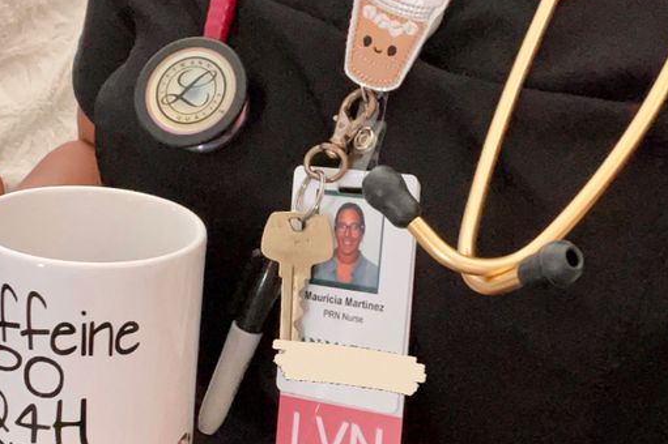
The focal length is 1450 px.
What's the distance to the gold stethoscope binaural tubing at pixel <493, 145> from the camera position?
51.1 cm
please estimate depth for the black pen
56.6 cm
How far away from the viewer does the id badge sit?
55.3 cm
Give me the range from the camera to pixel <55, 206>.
55.1 cm
